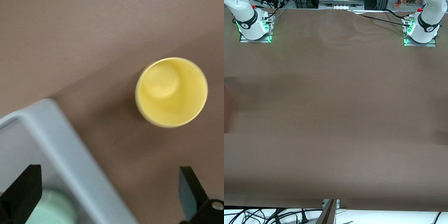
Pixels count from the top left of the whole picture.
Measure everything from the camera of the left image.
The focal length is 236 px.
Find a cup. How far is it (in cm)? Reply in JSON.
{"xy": [172, 92], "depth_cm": 33.7}
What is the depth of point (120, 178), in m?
0.37
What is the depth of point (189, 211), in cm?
12.3
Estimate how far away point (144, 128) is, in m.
0.35
